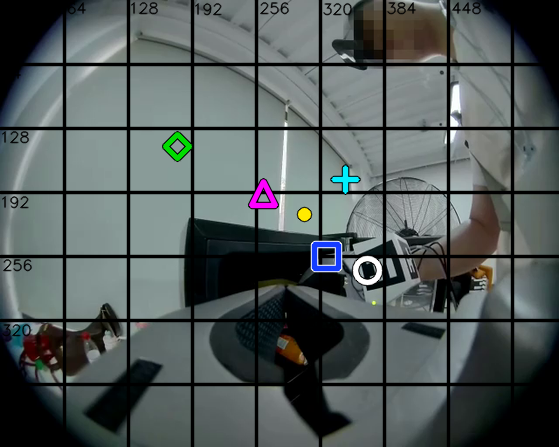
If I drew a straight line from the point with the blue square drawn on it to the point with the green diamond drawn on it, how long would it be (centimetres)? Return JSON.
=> {"result_cm": 89.8}
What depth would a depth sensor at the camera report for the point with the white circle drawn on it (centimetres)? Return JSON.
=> {"result_cm": 15.2}
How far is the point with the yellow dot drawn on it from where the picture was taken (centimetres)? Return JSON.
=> {"result_cm": 124.4}
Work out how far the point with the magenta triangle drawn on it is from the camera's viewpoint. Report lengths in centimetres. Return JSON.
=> {"result_cm": 95.5}
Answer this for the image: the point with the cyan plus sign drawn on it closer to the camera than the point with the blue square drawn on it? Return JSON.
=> {"result": false}
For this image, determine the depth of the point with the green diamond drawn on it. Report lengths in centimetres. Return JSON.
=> {"result_cm": 57.2}
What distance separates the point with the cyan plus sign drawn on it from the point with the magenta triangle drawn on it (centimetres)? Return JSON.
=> {"result_cm": 184.2}
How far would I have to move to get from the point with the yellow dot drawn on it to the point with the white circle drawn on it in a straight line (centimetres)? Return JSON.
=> {"result_cm": 110.5}
